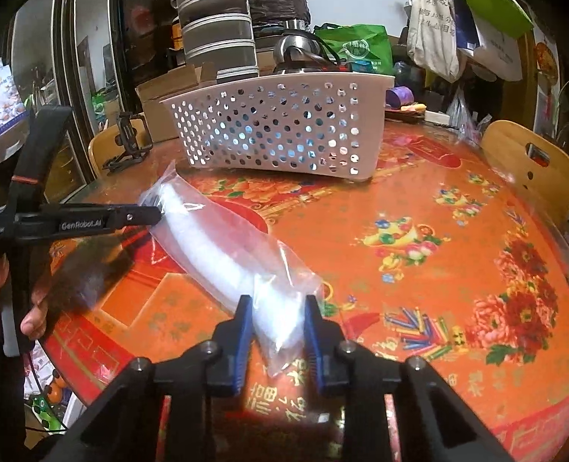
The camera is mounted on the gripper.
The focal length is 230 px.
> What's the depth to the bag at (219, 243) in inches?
~6.9 in
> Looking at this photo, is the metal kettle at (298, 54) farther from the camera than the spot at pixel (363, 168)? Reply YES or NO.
YES
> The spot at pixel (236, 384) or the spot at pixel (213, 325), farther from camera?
the spot at pixel (213, 325)
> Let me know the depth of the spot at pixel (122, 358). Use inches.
~4.3 in
